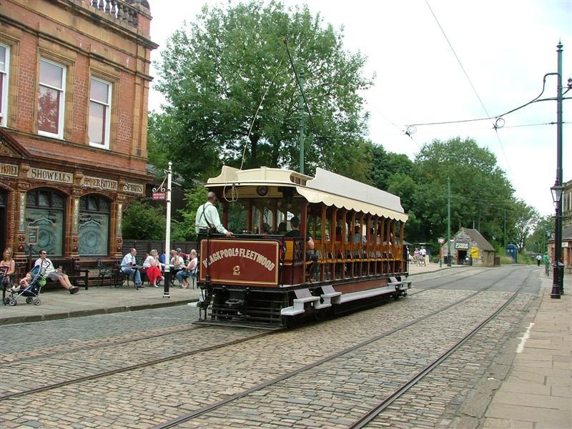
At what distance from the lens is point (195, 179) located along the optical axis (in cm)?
4025

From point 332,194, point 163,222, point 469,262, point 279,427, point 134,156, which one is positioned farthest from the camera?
point 469,262

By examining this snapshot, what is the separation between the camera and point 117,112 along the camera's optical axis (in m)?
21.2

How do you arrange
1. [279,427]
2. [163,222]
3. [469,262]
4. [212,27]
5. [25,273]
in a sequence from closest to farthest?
[279,427], [25,273], [163,222], [212,27], [469,262]

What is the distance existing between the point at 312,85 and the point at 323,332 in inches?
1036

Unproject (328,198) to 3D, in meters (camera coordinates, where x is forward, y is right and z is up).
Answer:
(12.40, 0.89, 0.34)

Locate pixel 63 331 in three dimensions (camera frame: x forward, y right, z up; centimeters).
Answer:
(1077, -403, -212)

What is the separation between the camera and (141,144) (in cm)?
2233

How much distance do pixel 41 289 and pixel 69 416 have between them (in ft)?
44.1

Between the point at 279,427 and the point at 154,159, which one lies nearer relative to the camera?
the point at 279,427

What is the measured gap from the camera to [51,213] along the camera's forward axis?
18.7 m

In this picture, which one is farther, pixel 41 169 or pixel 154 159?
pixel 154 159

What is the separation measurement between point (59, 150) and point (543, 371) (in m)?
15.8

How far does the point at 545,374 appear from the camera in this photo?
25.1ft

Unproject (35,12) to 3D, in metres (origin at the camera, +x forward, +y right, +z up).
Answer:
(17.95, -7.59, 6.12)

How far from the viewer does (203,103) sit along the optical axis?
33.7m

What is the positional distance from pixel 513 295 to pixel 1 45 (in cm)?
1870

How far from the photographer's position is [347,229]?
14.2 metres

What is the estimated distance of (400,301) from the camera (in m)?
18.2

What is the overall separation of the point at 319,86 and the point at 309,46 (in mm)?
2460

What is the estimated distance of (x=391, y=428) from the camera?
17.5ft

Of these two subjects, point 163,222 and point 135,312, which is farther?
point 163,222

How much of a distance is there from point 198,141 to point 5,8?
19.5 m
